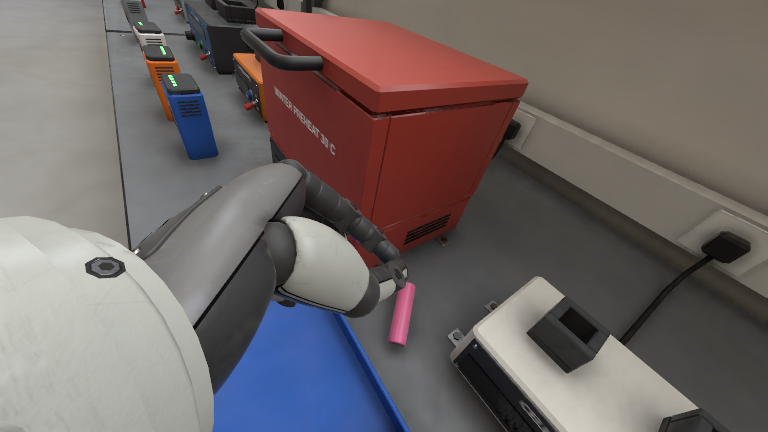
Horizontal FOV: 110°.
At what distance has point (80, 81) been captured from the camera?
229.6cm

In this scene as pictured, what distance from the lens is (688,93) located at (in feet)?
1.320

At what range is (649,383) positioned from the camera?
227mm

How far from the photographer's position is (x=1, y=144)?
5.214ft

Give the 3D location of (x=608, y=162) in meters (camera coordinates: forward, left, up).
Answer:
(0.458, -0.380, 0.091)

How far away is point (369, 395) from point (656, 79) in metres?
0.606

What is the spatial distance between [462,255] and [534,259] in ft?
0.389

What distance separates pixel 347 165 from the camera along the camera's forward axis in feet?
0.809

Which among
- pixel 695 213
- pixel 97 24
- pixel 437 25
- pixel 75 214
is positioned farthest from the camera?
pixel 97 24

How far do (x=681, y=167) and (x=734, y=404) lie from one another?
0.325 meters

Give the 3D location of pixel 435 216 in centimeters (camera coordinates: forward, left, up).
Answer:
(35.9, -6.8, -0.1)

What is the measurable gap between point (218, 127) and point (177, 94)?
158mm

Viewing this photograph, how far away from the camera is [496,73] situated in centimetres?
27.9

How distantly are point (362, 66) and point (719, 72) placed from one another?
515mm

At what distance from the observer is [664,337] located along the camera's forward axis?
1.149 feet

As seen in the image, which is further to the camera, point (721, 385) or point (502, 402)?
point (721, 385)

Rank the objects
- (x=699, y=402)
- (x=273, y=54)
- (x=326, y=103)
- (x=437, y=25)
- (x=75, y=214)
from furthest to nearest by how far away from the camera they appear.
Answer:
(x=75, y=214)
(x=437, y=25)
(x=699, y=402)
(x=326, y=103)
(x=273, y=54)

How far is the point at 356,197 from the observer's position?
251 mm

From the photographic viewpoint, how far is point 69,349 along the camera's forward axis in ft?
0.091

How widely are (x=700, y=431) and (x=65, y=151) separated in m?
2.643

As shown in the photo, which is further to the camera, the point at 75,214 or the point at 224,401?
the point at 75,214

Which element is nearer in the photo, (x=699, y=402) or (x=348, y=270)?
(x=348, y=270)

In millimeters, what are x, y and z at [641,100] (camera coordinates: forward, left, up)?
(444, -423, 190)
